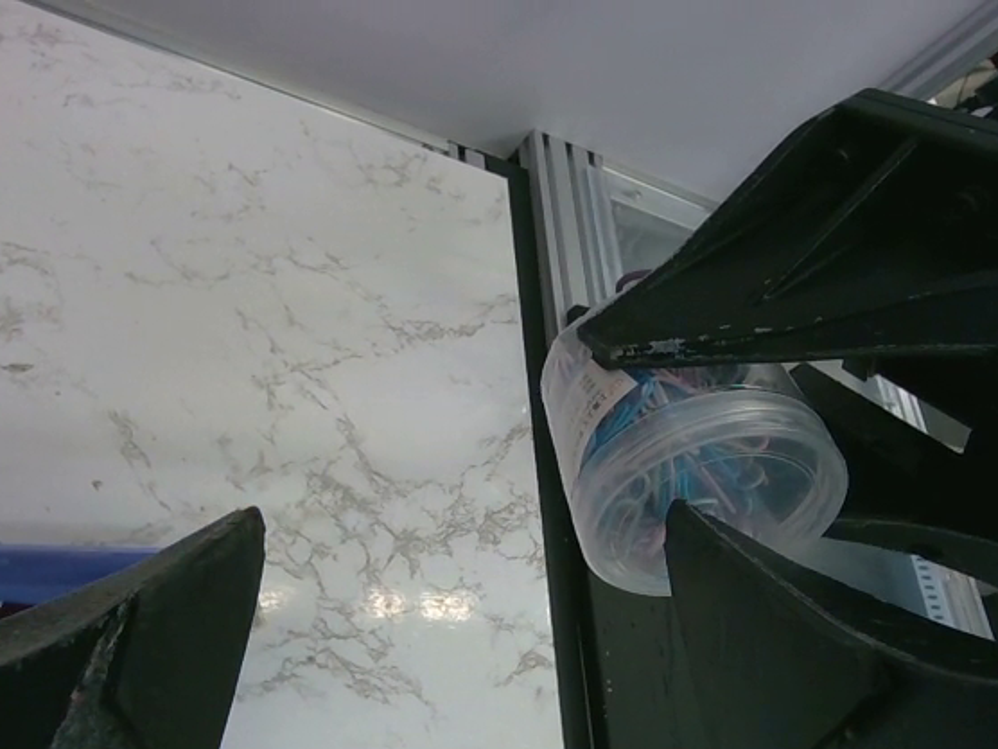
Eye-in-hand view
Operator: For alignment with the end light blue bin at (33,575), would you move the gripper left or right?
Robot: Easy: left.
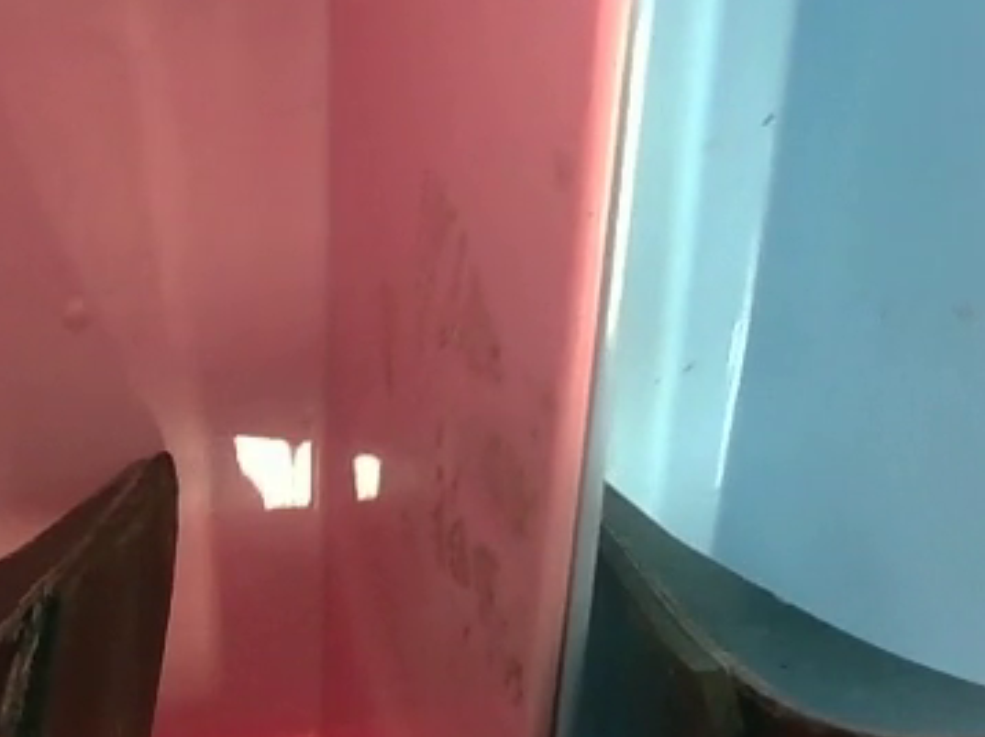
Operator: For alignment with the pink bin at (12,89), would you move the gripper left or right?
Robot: Easy: left.
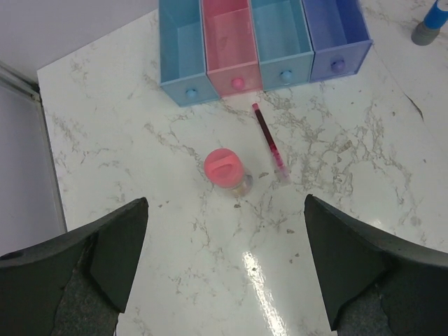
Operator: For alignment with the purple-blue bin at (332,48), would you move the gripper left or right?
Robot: Easy: right.
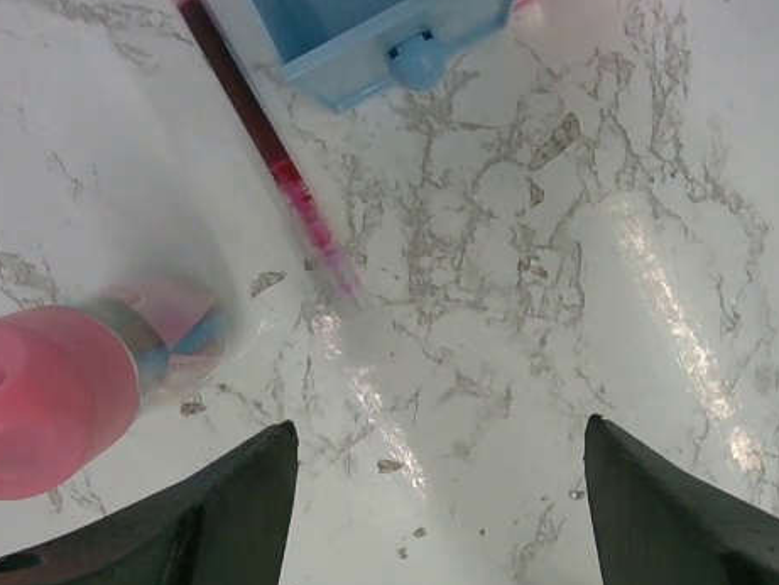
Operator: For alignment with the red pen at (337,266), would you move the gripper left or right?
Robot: Easy: left.
